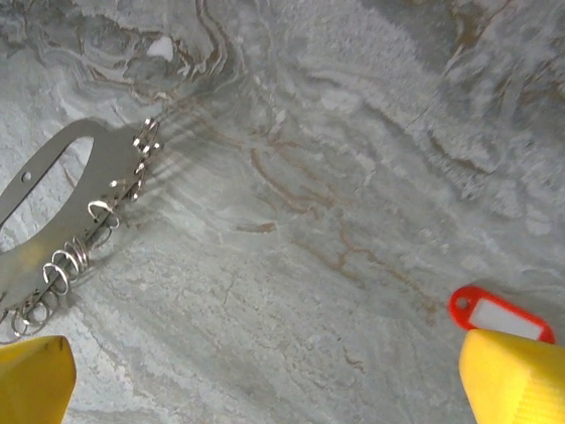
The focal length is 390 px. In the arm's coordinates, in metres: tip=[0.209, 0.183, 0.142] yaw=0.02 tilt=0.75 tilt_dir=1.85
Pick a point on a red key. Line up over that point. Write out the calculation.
Red key: at (499, 314)
Spot straight below the gripper: (321, 330)
Gap right in the image ≈ 0.088 m
Gap up in the image ≈ 0.006 m
Image right, in the arm's axes = (cos(yaw), sin(yaw)) = (cos(0.02), sin(0.02)) = (1.000, 0.020)
Image up, in the arm's axes = (-sin(yaw), cos(yaw)) = (-0.020, 1.000)
Move = gap right · image right + gap up · image up = 0.088 · (1.000, 0.020) + 0.006 · (-0.020, 1.000) = (0.088, 0.008) m
Goal = tip + move = (0.209, 0.183) + (0.088, 0.008) = (0.297, 0.191) m
Distance to move = √(0.088² + 0.008²) = 0.088 m
Lined up before moving (within 0.02 m)? 0.088 ≥ 0.02, so no
